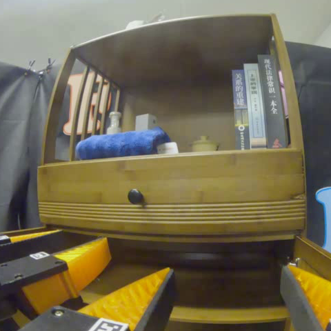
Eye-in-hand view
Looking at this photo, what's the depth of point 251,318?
That's 32.1 cm.
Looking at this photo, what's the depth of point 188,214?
That's 32.3 cm.
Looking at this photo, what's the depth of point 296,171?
That's 28.3 cm.
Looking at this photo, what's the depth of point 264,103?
That's 42.4 cm.
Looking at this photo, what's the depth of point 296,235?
That's 27.4 cm.
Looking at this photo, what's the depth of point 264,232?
That's 29.2 cm.
